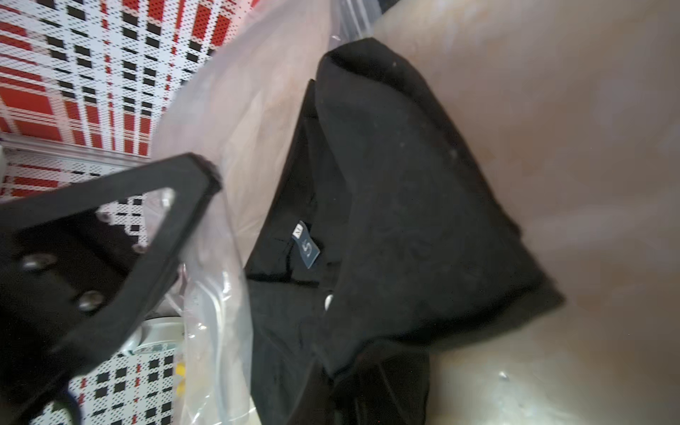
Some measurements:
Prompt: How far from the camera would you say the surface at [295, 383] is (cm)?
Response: 16.9 cm

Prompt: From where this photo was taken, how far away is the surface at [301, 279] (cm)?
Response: 18.0 cm

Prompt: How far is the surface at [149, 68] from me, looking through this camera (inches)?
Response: 20.7 in

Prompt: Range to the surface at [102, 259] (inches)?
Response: 4.2 in

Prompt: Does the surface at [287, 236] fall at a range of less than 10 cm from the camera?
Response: no

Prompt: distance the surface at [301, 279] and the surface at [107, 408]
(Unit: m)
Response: 0.825 m

